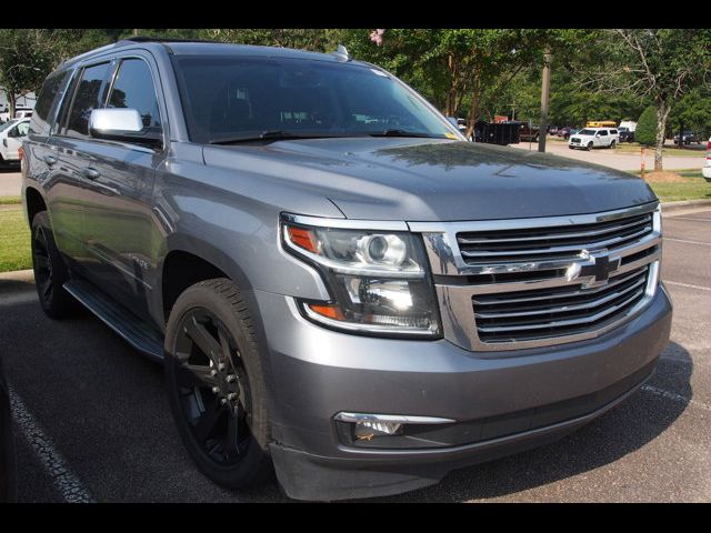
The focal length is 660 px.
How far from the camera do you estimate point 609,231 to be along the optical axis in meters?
2.56

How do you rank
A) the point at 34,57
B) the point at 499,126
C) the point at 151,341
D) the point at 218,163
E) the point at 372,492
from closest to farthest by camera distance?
1. the point at 372,492
2. the point at 218,163
3. the point at 151,341
4. the point at 499,126
5. the point at 34,57

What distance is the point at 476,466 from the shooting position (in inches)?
120

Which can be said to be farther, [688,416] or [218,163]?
[688,416]

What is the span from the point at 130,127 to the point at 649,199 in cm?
249

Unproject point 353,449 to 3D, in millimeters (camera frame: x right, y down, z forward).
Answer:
(-6, 628, 2254)

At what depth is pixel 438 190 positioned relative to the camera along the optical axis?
7.64ft

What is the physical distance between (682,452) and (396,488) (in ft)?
5.58

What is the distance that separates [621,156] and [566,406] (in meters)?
46.0

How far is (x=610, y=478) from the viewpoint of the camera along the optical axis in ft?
9.73

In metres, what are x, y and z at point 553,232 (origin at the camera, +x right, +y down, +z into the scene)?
(0.72, -0.12, 2.37)

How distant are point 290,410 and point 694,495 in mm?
1847

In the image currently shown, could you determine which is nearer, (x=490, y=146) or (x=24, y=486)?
(x=24, y=486)

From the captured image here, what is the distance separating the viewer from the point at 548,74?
637 inches

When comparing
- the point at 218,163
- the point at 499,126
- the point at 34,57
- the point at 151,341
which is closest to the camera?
the point at 218,163

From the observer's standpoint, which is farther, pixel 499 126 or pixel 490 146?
pixel 499 126

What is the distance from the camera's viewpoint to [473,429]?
2271 millimetres

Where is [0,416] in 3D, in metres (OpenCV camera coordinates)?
(-1.04, 0.44, 1.93)

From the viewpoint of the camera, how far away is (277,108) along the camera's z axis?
3.54 metres

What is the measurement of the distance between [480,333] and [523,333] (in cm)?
18

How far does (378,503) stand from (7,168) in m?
22.2

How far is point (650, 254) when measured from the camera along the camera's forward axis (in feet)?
9.55

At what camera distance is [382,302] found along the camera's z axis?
2.21m
